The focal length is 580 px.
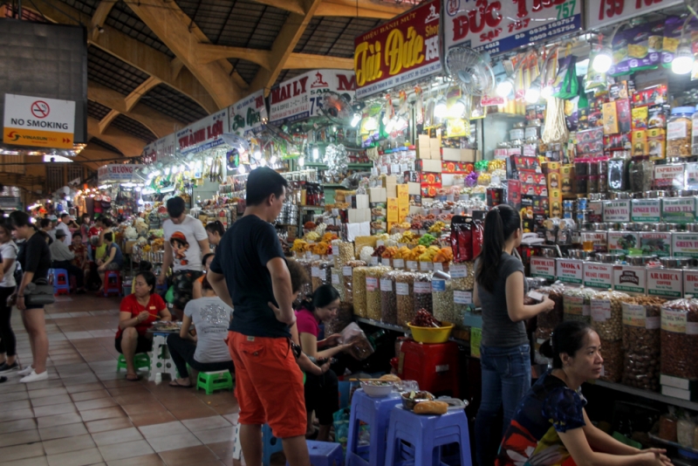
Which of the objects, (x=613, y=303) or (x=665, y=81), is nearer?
(x=613, y=303)

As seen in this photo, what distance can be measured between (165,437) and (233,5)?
413 inches

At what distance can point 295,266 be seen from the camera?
11.3ft

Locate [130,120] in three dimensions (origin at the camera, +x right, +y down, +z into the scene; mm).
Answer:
(-9945, -5101, 26562)

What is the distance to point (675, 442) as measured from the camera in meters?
2.84

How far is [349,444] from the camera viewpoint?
329cm

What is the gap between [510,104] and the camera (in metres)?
8.54

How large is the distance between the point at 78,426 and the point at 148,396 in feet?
2.53

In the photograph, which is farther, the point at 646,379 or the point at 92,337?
the point at 92,337

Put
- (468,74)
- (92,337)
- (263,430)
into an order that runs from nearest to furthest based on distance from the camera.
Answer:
(263,430) → (468,74) → (92,337)

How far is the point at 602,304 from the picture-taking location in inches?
122

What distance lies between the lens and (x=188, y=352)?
5070 mm

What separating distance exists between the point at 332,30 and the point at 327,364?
12.1 m

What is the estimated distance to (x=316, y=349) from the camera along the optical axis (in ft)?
12.3

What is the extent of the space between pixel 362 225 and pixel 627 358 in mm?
4057

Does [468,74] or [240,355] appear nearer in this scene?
[240,355]

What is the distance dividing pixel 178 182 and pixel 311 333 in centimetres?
1286

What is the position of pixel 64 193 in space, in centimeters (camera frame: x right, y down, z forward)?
(-1500, -209, 3075)

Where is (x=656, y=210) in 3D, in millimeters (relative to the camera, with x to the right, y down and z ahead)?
(2231, -161, 4234)

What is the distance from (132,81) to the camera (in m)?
19.4

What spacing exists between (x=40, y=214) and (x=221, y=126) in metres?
22.8

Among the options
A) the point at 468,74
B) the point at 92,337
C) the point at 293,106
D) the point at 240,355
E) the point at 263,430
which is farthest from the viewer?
the point at 293,106

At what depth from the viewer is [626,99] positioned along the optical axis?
6648 mm
